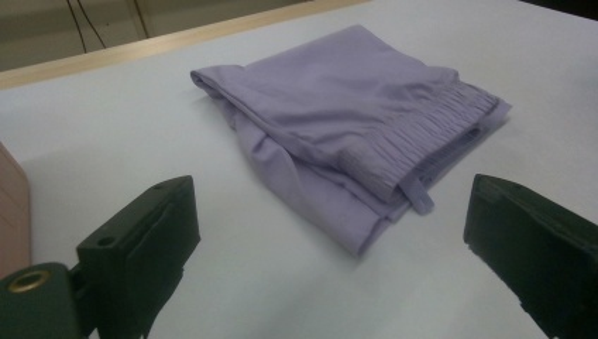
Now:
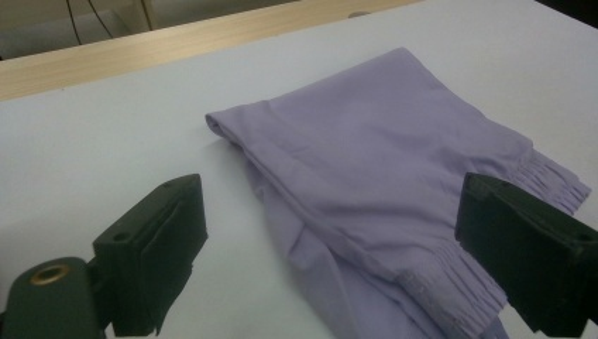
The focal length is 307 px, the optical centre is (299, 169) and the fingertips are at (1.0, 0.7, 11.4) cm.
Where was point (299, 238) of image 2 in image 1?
[262, 142]
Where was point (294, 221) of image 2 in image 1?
[257, 132]
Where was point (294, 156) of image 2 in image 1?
[259, 90]
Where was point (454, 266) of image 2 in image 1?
[379, 142]
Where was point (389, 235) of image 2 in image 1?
[331, 131]
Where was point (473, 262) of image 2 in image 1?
[395, 138]
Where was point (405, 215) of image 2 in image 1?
[344, 119]
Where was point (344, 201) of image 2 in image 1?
[296, 113]
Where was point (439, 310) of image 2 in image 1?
[368, 173]
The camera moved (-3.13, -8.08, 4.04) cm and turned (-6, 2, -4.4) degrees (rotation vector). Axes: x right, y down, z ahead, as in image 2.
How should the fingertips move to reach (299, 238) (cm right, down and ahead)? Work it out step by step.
In image 1: (262, 142)
Lens distortion: small
Corrected for the turn = (262, 142) rotated by (6, -2, 4.4) degrees = (254, 106)
Disparity in y = 106 − 238 = -132 px
Pixels from centre = 106 − 169 = -63 px
Depth = (focal length × move down − pixels from centre × move ahead) / disparity = (307 × (-8.08) − (-63) × 4.04) / (-132) = (-2480.56 − (-254.52)) / (-132) = -2226.04 / (-132) = 16.9 cm
Right of the camera = (x − centre x) × depth / focal length = (299 − 299) × 16.9 / 307 = 0.0 cm
Down from the camera = (y − centre y) × depth / focal length = (238 − 169) × 16.9 / 307 = 3.8 cm
Offset = (right, down, depth) − fingertips = (0.0, 3.8, 16.9) − (1.0, 0.7, 11.4) = (-1.0, 3.1, 5.5) cm
Would the fingertips close on that exact spot? no
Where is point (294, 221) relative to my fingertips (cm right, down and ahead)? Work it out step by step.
In image 1: (257, 132)
Lens distortion: small
Corrected for the turn = (257, 132) rotated by (6, -2, 4.4) degrees = (249, 95)
Disparity in y = 95 − 221 = -126 px
Pixels from centre = 95 − 169 = -74 px
Depth = (focal length × move down − pixels from centre × move ahead) / disparity = (307 × (-8.08) − (-74) × 4.04) / (-126) = (-2480.56 − (-298.96)) / (-126) = -2181.6 / (-126) = 17.3 cm
Right of the camera = (x − centre x) × depth / focal length = (294 − 299) × 17.3 / 307 = -0.3 cm
Down from the camera = (y − centre y) × depth / focal length = (221 − 169) × 17.3 / 307 = 2.9 cm
Offset = (right, down, depth) − fingertips = (-0.3, 2.9, 17.3) − (1.0, 0.7, 11.4) = (-1.3, 2.2, 5.9) cm
Would the fingertips close on that exact spot? no
